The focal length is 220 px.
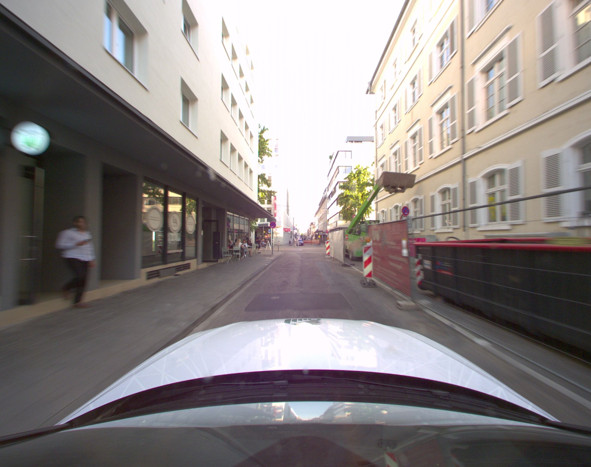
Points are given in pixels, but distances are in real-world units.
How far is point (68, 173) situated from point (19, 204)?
150 cm

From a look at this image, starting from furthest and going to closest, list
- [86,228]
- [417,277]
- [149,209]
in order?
[149,209]
[417,277]
[86,228]

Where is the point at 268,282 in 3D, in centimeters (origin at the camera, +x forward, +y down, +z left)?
(786, 168, 94)

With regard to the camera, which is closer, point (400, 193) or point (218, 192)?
point (218, 192)

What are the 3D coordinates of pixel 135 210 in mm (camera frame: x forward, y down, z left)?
(6321, -628, 4443)

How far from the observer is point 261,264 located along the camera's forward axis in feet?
40.9

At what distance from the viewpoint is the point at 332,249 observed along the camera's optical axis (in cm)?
1603

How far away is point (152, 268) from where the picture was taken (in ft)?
23.0

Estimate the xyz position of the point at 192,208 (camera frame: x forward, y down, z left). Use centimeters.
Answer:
(1002, -109, 455)

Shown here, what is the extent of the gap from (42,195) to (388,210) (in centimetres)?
1844

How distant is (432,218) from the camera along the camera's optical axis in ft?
38.9

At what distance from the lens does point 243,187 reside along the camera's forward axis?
55.1 ft

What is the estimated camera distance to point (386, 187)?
13111mm

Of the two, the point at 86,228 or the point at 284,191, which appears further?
the point at 284,191

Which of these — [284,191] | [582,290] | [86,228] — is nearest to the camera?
[582,290]

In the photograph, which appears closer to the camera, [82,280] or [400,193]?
[82,280]

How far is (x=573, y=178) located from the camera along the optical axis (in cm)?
576

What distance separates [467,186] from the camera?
364 inches

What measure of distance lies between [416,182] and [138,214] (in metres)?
14.1

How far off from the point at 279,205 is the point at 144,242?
1512 inches

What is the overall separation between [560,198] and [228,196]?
1185 cm

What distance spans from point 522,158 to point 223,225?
1333cm

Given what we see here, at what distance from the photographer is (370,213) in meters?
44.3
